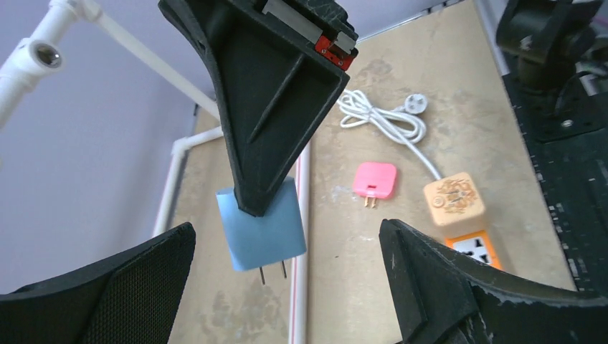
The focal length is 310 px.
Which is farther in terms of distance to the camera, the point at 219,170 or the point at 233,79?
the point at 219,170

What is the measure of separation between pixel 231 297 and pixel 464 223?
405mm

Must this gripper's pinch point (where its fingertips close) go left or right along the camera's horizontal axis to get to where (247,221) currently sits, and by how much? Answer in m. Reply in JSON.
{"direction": "left", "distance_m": 0.023}

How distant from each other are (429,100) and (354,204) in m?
0.217

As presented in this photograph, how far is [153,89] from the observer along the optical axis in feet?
2.602

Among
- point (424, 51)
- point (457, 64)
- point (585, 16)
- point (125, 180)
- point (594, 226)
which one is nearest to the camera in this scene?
point (585, 16)

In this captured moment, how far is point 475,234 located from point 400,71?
0.339 meters

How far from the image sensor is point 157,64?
1.815 feet

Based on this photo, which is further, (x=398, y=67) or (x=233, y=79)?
(x=398, y=67)

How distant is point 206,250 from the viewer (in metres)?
0.623

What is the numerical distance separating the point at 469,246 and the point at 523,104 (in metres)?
0.227

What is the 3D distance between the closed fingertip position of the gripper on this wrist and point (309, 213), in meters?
0.393

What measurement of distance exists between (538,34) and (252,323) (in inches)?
21.78

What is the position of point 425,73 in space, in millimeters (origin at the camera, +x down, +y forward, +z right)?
(-181, 548, 208)

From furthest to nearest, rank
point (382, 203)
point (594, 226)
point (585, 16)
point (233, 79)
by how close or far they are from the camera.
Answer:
point (382, 203) → point (594, 226) → point (585, 16) → point (233, 79)

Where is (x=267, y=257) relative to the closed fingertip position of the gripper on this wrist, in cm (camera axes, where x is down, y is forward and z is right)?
(1.8, 1.0, -1.3)

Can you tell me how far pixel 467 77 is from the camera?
503mm

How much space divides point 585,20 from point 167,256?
17.31 inches

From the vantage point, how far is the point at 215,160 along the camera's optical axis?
0.733 meters

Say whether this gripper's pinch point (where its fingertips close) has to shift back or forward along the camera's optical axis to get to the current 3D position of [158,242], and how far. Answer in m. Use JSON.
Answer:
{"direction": "back", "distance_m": 0.036}

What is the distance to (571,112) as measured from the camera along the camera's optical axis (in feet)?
1.302

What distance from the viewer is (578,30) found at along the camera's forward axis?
12.70 inches

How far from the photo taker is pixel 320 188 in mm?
551

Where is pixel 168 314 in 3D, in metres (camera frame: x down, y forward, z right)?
(0.054, 0.117, -0.054)

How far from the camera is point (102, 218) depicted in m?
0.629

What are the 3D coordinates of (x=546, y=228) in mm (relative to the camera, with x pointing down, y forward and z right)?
(64, 366, 286)
